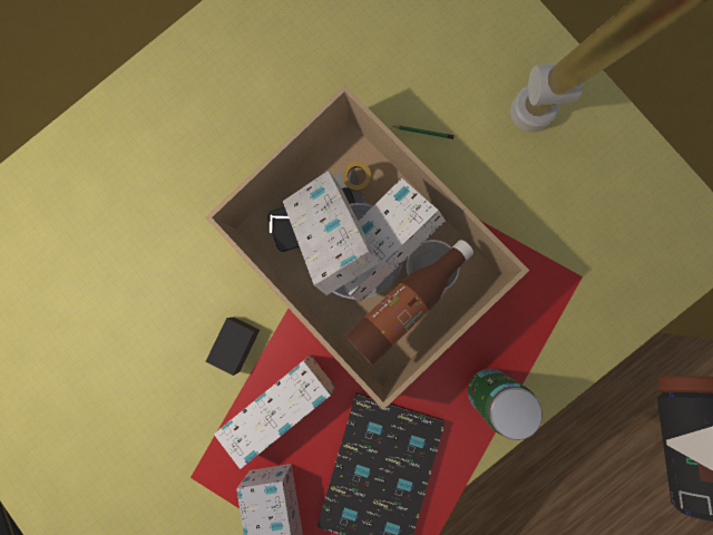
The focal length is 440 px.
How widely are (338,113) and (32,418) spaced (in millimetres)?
775

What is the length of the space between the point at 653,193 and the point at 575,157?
0.147 metres

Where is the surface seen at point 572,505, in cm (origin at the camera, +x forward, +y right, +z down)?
(92.8, 46.0, 50.7)

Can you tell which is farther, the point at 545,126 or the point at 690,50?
the point at 690,50

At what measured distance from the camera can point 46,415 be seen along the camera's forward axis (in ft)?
2.601

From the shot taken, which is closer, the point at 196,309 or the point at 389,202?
the point at 389,202

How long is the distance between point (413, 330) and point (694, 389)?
1.373ft

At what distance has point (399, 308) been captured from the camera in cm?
62.5

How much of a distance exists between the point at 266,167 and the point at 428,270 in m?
0.297

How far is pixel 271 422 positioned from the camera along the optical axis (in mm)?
699

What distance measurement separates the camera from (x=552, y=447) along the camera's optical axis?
45.73 inches

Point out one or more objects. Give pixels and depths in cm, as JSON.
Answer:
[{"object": "jar", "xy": [505, 404], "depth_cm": 61.0}, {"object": "bottle", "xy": [406, 304], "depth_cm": 62.6}, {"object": "box", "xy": [393, 233], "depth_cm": 63.8}]

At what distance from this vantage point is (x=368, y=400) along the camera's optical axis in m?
0.748

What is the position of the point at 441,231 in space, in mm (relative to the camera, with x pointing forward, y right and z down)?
(773, 151, -64)

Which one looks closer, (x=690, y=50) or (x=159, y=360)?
(x=159, y=360)

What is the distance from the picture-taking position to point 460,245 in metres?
0.666

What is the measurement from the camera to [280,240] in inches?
29.37

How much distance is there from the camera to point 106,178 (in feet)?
2.669
